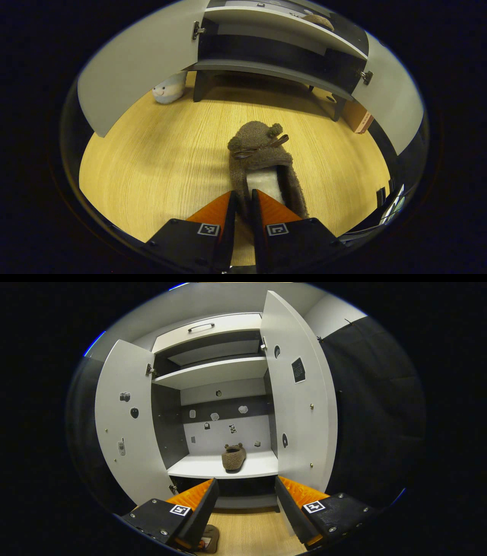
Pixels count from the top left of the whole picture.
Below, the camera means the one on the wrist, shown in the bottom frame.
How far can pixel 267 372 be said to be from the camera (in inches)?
20.34

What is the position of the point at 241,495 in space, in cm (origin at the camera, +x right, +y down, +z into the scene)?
(-1.2, 41.1, 49.7)

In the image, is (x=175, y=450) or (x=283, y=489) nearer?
(x=283, y=489)

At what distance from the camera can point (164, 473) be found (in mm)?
410

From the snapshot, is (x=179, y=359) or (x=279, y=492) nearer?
(x=279, y=492)

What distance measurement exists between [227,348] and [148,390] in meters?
0.462

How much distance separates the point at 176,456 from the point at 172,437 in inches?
4.76

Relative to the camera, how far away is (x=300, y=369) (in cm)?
16.1

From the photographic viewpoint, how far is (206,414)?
69.9cm

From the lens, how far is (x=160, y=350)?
0.378m

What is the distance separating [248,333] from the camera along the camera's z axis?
0.408 metres

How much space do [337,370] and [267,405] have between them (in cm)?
70.7

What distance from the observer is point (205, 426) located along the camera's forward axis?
70.6cm

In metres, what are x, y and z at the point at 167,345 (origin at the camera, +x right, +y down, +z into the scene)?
(-0.367, -0.410, 0.376)

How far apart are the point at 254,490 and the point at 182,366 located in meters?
0.953

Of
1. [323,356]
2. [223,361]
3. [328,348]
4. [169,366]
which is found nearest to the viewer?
[323,356]

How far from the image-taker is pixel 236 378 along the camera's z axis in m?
0.647
